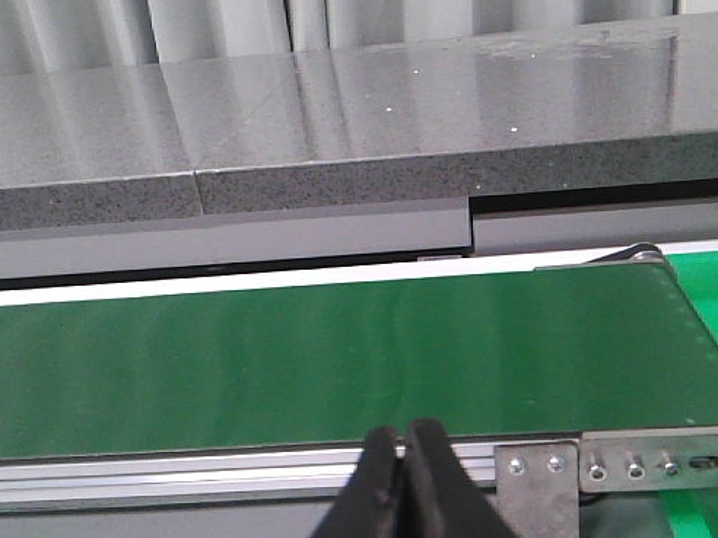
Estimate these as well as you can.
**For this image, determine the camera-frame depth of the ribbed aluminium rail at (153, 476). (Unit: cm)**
About 31.1 cm

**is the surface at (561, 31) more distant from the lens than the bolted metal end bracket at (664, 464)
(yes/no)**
Yes

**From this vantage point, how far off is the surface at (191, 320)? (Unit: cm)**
About 41.4 cm

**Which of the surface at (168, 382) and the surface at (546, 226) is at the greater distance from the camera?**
The surface at (546, 226)

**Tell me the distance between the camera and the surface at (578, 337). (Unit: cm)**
About 34.7 cm

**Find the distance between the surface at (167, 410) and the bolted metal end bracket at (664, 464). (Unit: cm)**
About 21.7 cm

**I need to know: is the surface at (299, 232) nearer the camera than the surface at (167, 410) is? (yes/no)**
No

